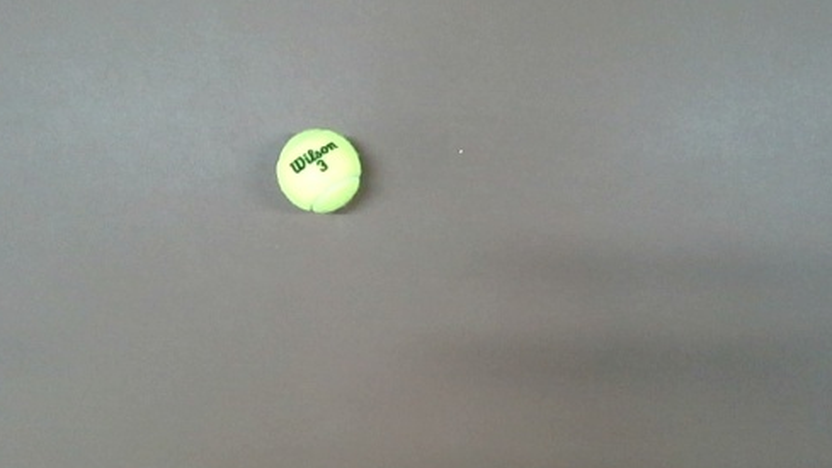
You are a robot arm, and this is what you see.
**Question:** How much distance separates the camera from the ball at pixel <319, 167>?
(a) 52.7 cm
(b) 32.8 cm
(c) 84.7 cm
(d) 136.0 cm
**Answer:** a

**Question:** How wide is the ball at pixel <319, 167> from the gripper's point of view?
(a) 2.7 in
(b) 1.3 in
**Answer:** a

